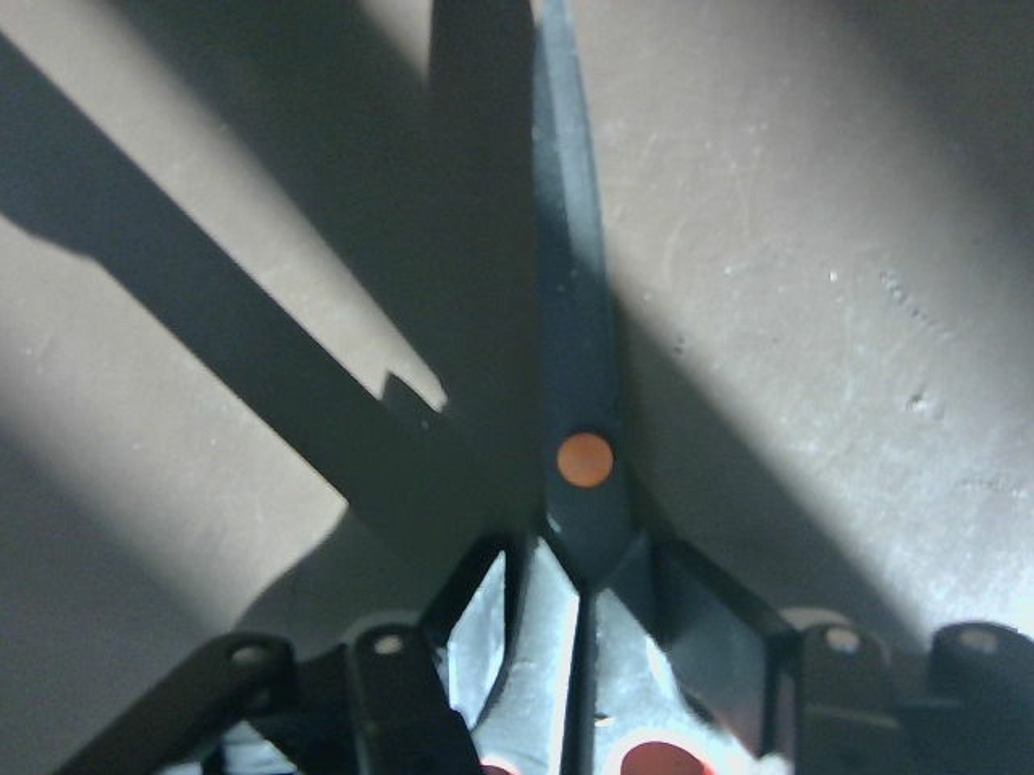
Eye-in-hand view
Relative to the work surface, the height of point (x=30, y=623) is 0.00m.
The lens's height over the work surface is 0.14m.
